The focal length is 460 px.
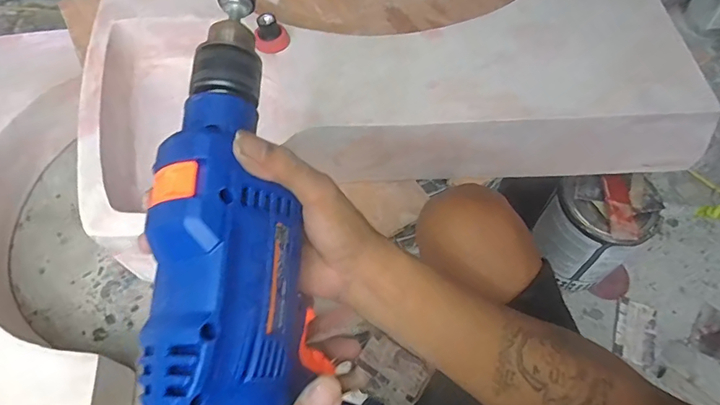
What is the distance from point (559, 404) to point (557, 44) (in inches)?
18.33

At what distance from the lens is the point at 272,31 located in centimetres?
61.6

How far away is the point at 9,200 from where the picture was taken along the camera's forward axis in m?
0.944

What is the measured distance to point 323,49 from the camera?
628mm

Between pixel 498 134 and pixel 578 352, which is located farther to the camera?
pixel 498 134

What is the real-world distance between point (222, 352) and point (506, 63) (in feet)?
1.679

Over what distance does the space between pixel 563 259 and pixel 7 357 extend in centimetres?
88.1

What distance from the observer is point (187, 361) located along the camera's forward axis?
219mm

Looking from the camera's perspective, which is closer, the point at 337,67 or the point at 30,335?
the point at 337,67

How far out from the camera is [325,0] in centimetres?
87.5

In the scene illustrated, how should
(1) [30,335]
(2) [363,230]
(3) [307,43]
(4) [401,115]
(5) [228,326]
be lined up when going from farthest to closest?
(1) [30,335] → (3) [307,43] → (4) [401,115] → (2) [363,230] → (5) [228,326]

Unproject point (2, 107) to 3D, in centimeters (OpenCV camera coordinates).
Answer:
(-71.2, -19.2, 94.6)

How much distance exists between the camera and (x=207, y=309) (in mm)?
227

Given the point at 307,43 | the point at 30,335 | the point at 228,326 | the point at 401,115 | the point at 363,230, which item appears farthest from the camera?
the point at 30,335

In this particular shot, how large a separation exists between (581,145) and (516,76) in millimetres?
136

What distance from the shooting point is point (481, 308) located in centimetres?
32.3

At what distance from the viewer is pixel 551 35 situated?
1.954ft

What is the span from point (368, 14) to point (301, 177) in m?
0.682

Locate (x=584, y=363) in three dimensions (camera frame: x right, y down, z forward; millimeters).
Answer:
(161, 115, 324)

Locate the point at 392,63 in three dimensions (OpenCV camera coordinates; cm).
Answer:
(4.5, -19.0, 61.5)

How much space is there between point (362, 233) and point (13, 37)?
3.727 feet

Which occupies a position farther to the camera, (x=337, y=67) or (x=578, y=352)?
(x=337, y=67)

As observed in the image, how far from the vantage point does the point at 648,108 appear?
0.548m
